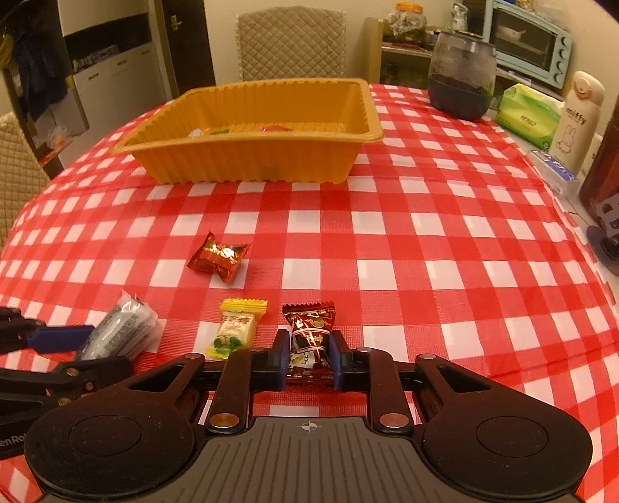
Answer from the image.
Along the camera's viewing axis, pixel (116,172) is 330 mm out.
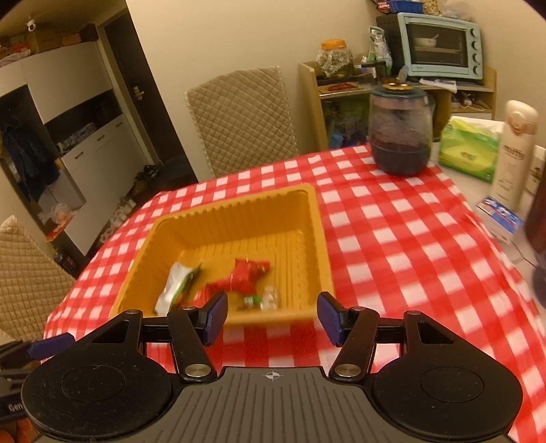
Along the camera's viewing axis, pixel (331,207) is 414 mm out.
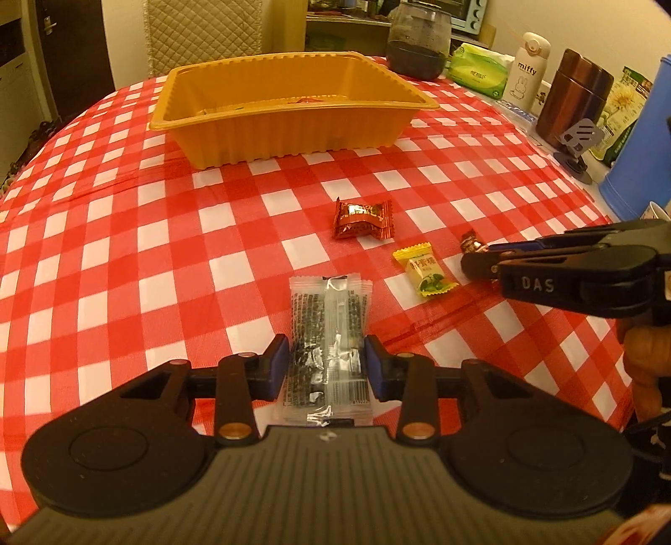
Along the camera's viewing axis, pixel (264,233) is 232 mm out.
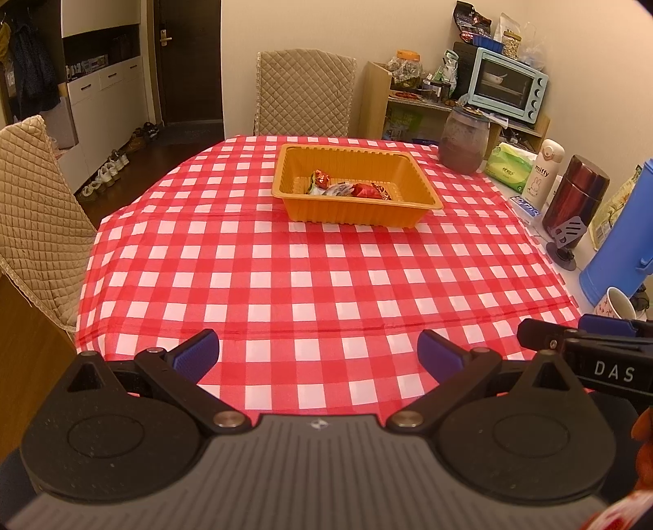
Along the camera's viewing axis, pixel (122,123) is 2176 mm out.
